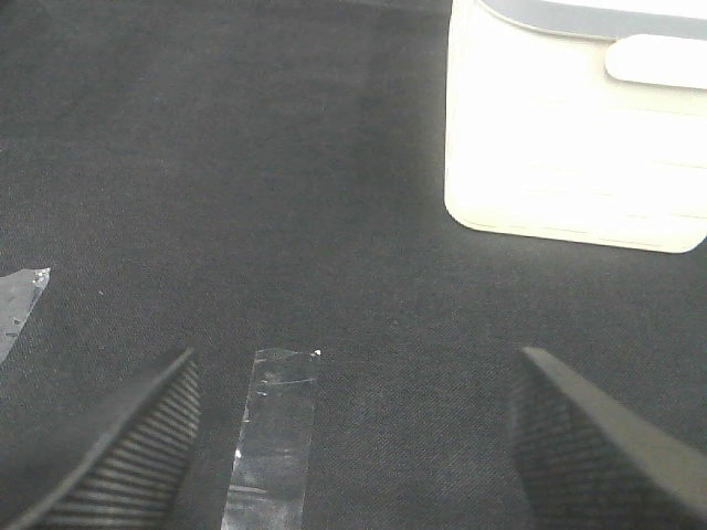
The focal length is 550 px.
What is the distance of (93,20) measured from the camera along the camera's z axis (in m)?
0.63

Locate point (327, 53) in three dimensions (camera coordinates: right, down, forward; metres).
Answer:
(-0.028, -0.211, 0.608)

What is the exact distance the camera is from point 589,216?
1.408 feet

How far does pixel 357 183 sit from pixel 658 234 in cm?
24.5

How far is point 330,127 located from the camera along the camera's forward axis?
0.53 meters

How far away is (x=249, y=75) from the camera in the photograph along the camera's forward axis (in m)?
0.58

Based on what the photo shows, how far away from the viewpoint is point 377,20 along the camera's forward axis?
65.2 cm

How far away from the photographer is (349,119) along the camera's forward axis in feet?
1.78

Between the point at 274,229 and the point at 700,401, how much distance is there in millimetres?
331

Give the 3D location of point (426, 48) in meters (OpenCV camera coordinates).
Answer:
(0.082, -0.223, 0.624)

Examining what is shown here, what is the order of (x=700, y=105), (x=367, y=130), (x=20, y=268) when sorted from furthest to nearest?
(x=367, y=130)
(x=20, y=268)
(x=700, y=105)

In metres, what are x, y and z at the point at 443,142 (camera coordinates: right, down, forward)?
(0.085, -0.098, 0.525)

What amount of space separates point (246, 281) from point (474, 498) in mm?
216

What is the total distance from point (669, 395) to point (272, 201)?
33.0 centimetres

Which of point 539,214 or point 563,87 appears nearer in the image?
point 563,87

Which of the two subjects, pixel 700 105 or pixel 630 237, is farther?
pixel 630 237

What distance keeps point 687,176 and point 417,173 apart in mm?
208

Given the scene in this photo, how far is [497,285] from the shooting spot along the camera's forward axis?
0.43 m

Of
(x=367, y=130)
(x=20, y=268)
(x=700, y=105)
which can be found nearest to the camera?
(x=700, y=105)

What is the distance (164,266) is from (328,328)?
137 mm

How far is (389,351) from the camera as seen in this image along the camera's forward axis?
39.0 cm

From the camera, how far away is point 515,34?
1.059 ft
